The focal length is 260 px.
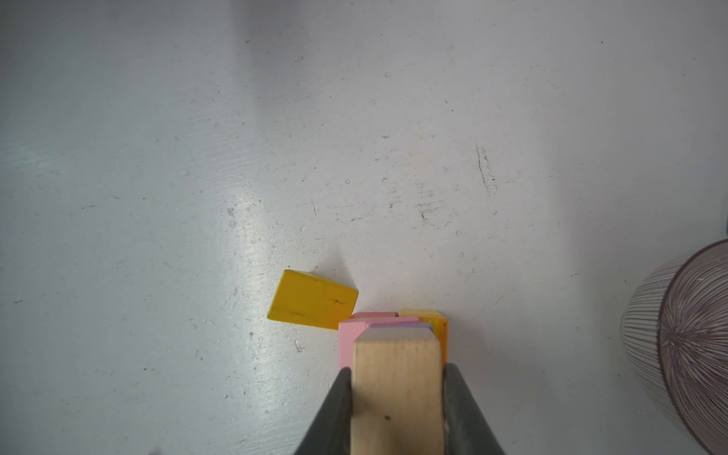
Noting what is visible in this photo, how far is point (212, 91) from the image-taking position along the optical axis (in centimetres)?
22.1

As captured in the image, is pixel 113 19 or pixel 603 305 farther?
pixel 113 19

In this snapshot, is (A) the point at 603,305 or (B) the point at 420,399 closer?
(B) the point at 420,399

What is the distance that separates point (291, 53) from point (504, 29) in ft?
0.63

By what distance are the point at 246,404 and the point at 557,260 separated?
24.9 centimetres

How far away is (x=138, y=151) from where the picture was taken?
0.21 metres

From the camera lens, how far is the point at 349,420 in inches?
3.21

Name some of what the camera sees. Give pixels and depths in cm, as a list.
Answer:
- yellow wedge (313, 300): 16.7 cm
- plain wood block (395, 378): 8.4 cm
- ribbed bowl (689, 346): 17.1 cm

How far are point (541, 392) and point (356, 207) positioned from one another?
0.18 meters

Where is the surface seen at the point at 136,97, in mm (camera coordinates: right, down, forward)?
(-222, -116, 220)

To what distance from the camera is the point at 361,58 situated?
0.740 ft

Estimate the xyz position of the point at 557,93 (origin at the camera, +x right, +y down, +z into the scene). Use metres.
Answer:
(0.142, -0.120, 0.219)

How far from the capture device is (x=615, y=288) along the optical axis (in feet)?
0.62

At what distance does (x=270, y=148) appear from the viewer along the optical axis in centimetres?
21.1

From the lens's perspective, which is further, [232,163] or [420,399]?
[232,163]

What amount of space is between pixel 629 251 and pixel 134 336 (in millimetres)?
378

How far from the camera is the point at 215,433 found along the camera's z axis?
176 millimetres

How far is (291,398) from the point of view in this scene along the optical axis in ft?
0.59
